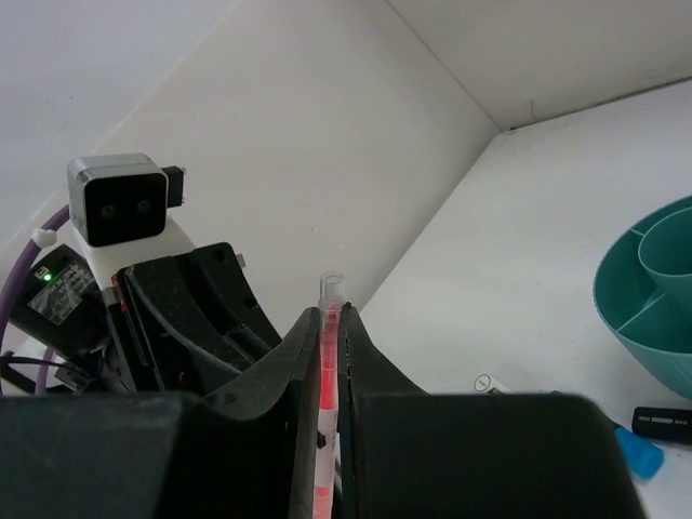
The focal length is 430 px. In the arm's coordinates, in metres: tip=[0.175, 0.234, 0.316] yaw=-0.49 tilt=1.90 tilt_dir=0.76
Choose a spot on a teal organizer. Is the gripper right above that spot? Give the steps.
Teal organizer: at (642, 283)
Spot straight below the gripper: below the image
Gap right in the image ≈ 0.122 m
Gap up in the image ≈ 0.182 m
Image right, in the arm's axes = (cos(yaw), sin(yaw)) = (cos(-0.49), sin(-0.49)) = (0.882, -0.471)
Image up, in the arm's axes = (-sin(yaw), cos(yaw)) = (0.471, 0.882)
Move = gap right × image right + gap up × image up = 0.122 × (0.882, -0.471) + 0.182 × (0.471, 0.882) = (0.193, 0.103) m
New position = tip + move = (0.175, 0.234) + (0.193, 0.103) = (0.368, 0.337) m
Distance to move = √(0.193² + 0.103²) = 0.219 m
Lined up (within 0.02 m)? 0.219 ≥ 0.02, so no
